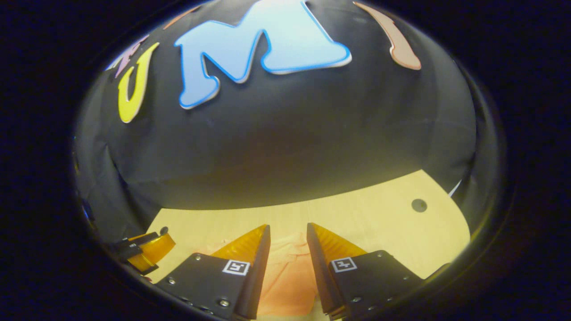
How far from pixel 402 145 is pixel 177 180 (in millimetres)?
683

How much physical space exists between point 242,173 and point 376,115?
351mm

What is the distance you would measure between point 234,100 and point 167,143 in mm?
232

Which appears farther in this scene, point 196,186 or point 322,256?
point 196,186

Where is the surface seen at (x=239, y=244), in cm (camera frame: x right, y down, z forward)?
(-3.6, 7.1, 9.0)

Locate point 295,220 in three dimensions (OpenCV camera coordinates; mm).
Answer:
(24, 175, 361)

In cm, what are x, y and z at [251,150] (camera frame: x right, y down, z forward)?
(-7.4, -3.2, 30.1)

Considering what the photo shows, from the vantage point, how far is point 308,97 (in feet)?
0.76

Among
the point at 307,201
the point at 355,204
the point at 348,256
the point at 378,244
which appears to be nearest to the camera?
the point at 348,256

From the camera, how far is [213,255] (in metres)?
0.07

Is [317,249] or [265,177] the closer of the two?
[317,249]

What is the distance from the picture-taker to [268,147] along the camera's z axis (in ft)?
0.97

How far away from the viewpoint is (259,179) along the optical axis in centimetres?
35.8

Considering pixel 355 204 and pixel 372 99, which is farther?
pixel 355 204

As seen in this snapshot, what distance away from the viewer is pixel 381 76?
0.19 metres

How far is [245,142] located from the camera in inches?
11.33

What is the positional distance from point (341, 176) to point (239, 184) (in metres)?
0.27

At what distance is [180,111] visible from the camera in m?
0.23

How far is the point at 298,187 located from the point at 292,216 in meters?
0.10

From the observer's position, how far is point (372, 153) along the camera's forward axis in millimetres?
317

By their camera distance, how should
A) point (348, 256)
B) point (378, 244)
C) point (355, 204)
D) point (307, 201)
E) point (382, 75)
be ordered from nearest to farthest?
point (348, 256) < point (382, 75) < point (378, 244) < point (355, 204) < point (307, 201)

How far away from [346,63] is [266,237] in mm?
320

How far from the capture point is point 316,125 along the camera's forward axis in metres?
0.27
